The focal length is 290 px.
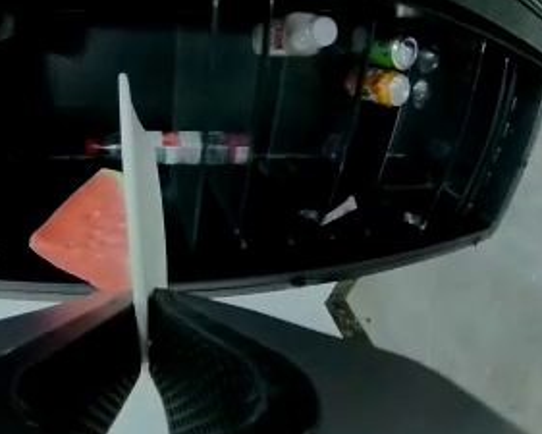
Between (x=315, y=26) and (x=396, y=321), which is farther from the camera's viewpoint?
(x=396, y=321)

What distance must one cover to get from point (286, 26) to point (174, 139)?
0.27 m

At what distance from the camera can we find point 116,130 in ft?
1.55

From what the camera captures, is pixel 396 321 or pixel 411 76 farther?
pixel 396 321

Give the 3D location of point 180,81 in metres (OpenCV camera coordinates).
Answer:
(-0.150, -0.239, 0.466)

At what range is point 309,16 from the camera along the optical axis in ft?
1.19

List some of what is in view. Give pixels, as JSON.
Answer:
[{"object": "watermelon", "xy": [85, 232]}, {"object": "plate", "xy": [130, 176]}]

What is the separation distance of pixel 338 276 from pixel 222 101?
359 mm

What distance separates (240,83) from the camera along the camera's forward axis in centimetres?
52.0

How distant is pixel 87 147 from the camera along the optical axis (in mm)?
438

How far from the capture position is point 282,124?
61.4 centimetres

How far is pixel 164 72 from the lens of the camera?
1.482 feet

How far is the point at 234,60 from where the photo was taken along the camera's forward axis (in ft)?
1.61

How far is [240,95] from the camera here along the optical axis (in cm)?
53.3

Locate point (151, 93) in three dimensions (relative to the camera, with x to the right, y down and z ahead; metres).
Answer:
(-0.205, -0.222, 0.463)

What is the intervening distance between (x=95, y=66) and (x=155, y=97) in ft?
0.41

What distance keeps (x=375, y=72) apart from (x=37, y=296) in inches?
25.33
